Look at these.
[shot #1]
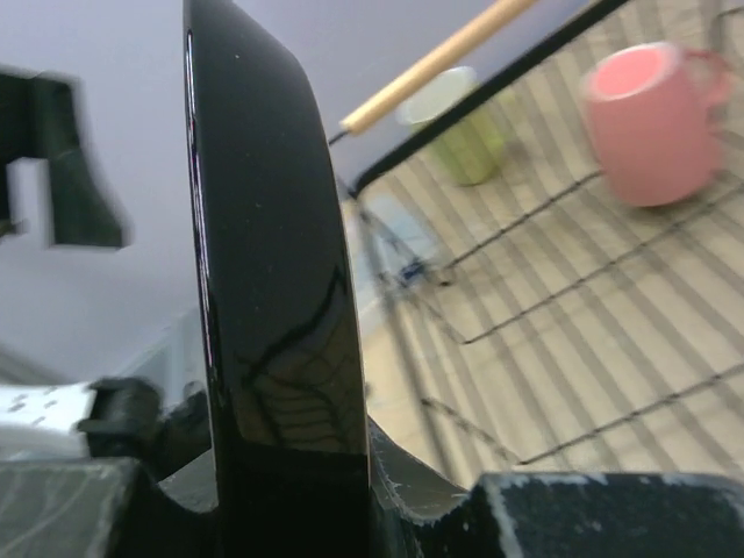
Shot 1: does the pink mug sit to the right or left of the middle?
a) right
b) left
a
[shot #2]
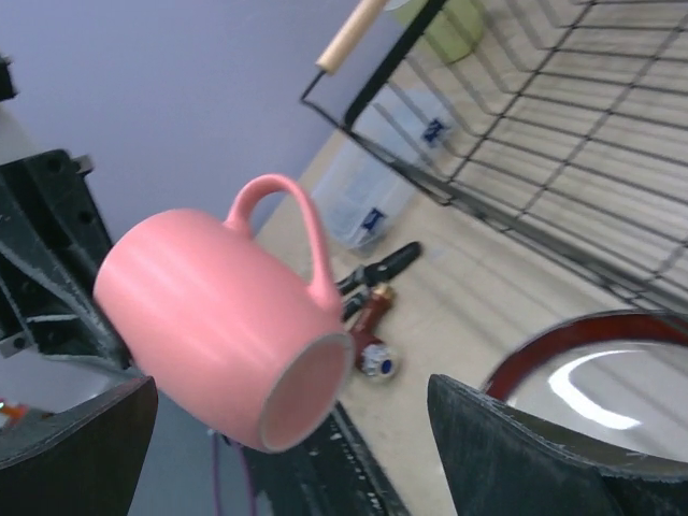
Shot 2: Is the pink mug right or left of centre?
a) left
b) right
a
